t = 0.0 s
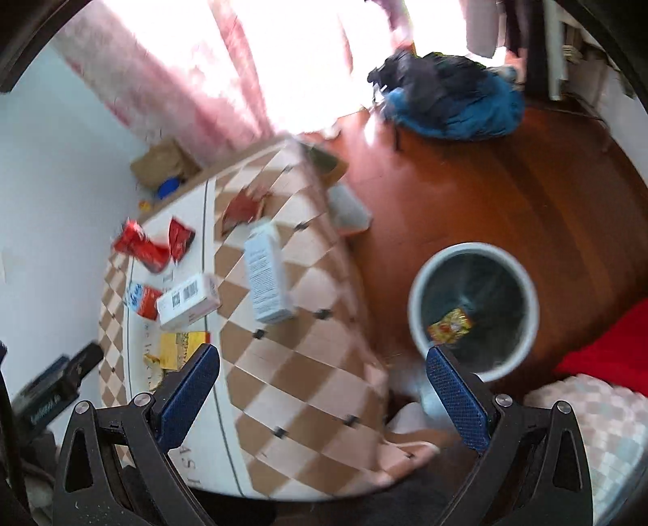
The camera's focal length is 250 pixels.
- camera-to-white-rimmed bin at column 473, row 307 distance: 54.3 centimeters
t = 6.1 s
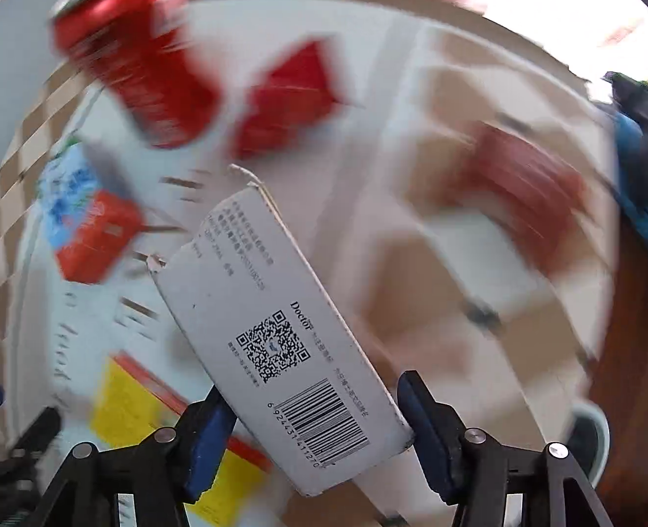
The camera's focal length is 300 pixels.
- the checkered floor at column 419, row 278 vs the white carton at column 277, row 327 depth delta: 6.7 centimeters
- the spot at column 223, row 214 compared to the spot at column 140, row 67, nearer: the spot at column 223, row 214
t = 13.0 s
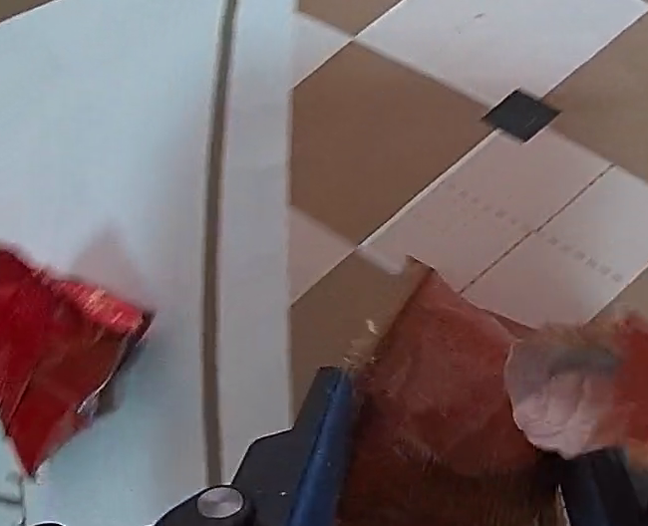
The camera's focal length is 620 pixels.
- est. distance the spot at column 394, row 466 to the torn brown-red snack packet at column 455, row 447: 1.1 centimeters
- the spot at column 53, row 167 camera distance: 18.5 centimeters
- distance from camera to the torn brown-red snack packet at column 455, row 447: 10.0 centimeters
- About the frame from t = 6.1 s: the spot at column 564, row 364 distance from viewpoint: 13.7 centimeters
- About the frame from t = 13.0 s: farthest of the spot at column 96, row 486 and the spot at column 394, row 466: the spot at column 96, row 486
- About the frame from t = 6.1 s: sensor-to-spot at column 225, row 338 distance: 8.6 centimeters
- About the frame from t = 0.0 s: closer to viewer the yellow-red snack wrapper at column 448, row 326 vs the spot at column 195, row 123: the yellow-red snack wrapper at column 448, row 326
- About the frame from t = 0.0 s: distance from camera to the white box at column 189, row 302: 28.2 centimeters
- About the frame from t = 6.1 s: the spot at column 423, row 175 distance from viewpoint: 16.2 centimeters
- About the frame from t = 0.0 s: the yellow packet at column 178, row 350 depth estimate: 28.8 centimeters
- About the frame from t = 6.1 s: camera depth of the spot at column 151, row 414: 14.4 centimeters
